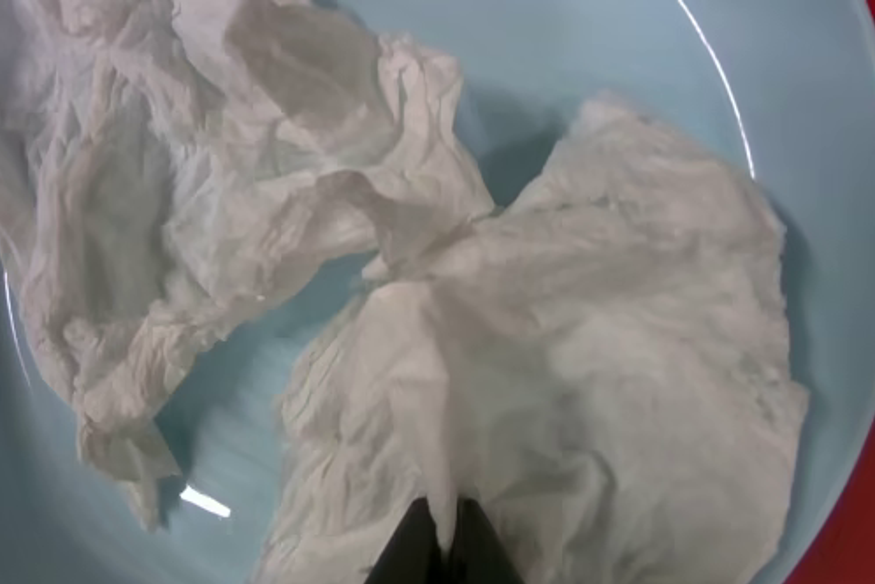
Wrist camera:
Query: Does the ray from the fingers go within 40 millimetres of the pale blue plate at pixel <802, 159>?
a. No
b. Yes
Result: a. No
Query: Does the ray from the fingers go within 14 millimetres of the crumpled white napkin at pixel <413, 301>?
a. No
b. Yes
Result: a. No
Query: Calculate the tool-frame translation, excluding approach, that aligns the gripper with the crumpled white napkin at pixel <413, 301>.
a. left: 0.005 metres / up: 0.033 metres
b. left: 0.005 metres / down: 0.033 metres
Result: a. left: 0.005 metres / up: 0.033 metres
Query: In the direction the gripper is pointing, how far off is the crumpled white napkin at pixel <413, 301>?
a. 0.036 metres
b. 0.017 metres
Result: b. 0.017 metres
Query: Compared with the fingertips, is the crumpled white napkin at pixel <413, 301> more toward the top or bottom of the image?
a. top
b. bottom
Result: a. top
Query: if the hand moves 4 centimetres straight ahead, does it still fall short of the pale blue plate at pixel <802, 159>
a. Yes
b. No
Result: b. No
